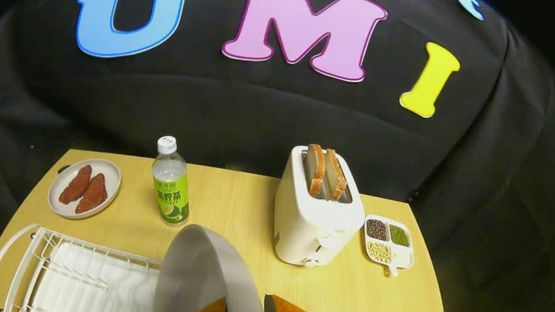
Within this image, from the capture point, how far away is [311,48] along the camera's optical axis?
504 millimetres

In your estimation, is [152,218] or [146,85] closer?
[152,218]

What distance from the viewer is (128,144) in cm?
59.1

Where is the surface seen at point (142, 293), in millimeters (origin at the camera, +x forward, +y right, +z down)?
(265, -215, 240)

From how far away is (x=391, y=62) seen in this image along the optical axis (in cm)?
53.8

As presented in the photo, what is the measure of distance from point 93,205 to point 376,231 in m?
0.64

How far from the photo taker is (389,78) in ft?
1.86

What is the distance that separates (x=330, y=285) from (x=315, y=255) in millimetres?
84

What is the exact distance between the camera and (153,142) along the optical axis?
0.60m

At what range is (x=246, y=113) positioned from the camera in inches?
23.19

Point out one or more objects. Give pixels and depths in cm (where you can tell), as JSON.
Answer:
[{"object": "white toaster", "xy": [317, 214], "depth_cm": 32.8}, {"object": "green label", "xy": [173, 188], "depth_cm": 34.8}, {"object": "grey plate", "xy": [201, 282]}, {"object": "white wire dish rack", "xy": [75, 293]}]

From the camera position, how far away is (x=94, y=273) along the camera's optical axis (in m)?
0.26

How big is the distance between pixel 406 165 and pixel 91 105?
1.03 m

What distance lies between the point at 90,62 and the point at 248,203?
1.955 feet

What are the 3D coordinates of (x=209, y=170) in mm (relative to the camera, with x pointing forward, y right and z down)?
(583, -171, 37)

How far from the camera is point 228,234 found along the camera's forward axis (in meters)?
0.42

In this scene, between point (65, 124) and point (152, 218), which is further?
point (65, 124)

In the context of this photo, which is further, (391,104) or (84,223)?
(391,104)
